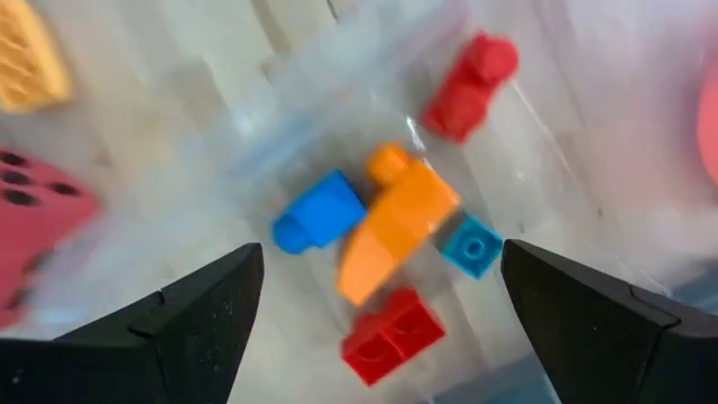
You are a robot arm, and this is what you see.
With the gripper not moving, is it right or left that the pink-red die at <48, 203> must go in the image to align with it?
right
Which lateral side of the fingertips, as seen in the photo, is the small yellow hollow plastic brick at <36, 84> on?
left
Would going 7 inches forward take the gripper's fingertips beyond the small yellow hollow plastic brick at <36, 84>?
yep
